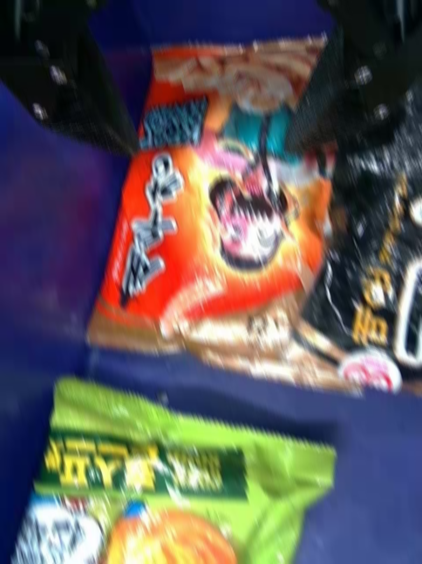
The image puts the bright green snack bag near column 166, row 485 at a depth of 7 in.
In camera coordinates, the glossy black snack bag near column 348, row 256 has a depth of 7 in.
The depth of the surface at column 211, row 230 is 9 in.
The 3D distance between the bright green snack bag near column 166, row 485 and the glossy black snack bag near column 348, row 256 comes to 6 in.
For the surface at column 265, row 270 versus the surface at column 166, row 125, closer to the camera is the surface at column 265, row 270.
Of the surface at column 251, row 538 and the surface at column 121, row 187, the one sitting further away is the surface at column 121, row 187.
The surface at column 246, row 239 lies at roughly 8 in from the camera.
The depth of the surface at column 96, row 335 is 9 in.
